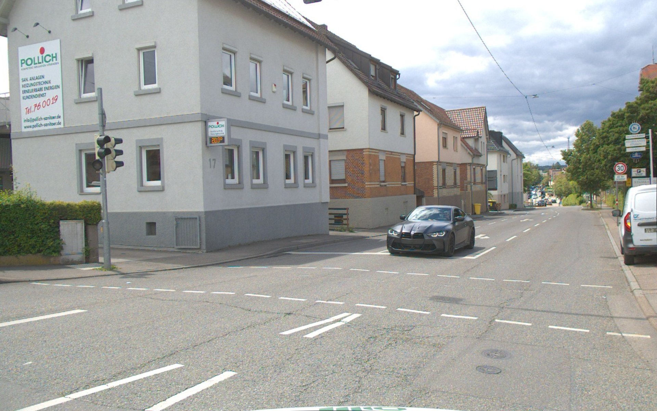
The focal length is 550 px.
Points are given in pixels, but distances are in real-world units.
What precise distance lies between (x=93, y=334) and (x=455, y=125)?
48.5 m

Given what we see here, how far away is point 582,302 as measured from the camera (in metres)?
8.51

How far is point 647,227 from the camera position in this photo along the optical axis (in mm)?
12460

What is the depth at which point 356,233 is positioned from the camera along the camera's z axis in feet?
90.3

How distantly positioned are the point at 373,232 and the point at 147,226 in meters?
13.0

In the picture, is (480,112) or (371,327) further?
(480,112)

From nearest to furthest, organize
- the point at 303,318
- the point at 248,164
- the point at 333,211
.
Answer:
the point at 303,318 < the point at 248,164 < the point at 333,211

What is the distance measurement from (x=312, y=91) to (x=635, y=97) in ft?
109

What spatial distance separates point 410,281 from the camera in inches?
422

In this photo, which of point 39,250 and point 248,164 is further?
point 248,164

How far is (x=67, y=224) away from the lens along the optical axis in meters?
14.3

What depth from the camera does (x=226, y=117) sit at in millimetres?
18814

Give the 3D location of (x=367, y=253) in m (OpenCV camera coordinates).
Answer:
(1.01, 1.49, 16.71)

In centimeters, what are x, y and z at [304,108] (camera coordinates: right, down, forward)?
(-128, -391, 2419)

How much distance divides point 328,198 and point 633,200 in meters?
14.8

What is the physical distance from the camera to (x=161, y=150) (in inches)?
723

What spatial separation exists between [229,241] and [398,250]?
240 inches

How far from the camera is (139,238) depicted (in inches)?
741

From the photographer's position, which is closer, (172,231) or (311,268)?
(311,268)

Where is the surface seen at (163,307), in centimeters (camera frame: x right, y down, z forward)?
(-248, 146, 804)

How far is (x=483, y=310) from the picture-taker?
7.92 meters

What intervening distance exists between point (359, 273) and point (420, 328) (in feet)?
17.0

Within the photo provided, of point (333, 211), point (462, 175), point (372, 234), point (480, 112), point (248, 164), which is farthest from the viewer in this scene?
point (480, 112)
